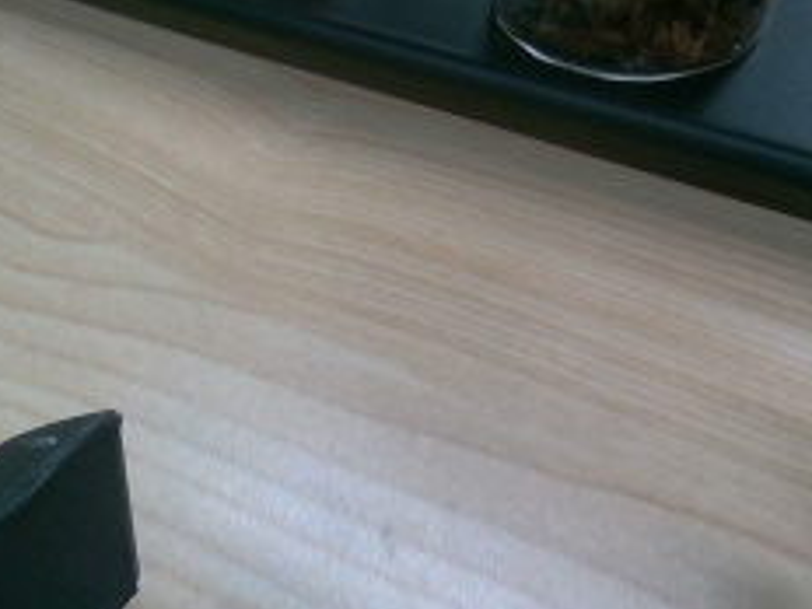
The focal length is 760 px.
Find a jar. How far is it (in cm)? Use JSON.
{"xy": [621, 22], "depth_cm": 15.5}
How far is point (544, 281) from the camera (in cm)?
14.4
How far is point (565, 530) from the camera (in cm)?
11.6
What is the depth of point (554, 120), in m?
0.16
